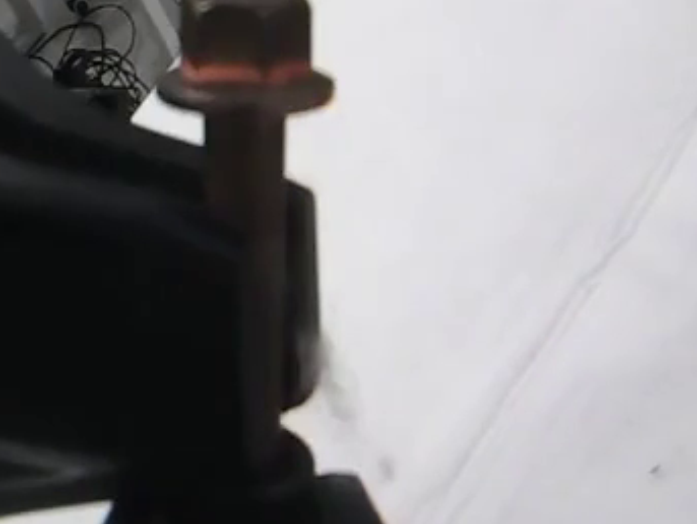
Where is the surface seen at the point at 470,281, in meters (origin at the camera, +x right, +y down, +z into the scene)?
(0.056, 0.009, 0.484)

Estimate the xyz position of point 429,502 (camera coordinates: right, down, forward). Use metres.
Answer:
(0.032, 0.097, 0.422)

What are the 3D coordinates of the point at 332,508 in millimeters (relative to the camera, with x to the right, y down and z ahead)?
(-2, 26, 111)

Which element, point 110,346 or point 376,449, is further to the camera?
point 376,449

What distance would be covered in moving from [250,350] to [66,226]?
0.078ft

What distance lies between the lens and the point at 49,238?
4.21 inches

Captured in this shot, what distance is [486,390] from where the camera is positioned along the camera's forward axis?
0.442m

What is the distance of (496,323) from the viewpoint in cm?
46.3

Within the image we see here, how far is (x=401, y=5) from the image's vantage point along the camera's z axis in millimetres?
637

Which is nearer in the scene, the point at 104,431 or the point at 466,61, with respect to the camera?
the point at 104,431

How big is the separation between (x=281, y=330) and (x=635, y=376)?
1.067 ft

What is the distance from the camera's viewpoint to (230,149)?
10.4cm

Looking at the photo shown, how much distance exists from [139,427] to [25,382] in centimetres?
1.4

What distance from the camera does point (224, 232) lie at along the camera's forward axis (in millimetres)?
109

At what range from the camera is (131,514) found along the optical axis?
10.7 centimetres

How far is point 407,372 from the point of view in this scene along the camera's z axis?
0.469m

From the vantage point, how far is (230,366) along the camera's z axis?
0.363 ft

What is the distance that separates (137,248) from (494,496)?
0.327 meters

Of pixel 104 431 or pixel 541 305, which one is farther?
pixel 541 305

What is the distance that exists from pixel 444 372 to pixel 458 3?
0.256 meters
